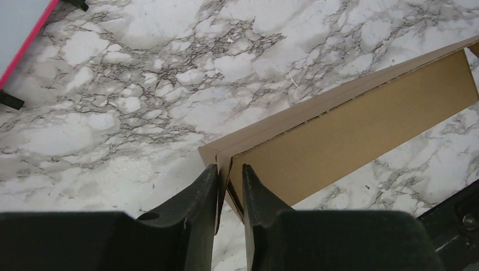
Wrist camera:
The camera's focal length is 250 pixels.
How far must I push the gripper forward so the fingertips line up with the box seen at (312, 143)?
3.7 centimeters.
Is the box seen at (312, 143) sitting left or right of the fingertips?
Right.
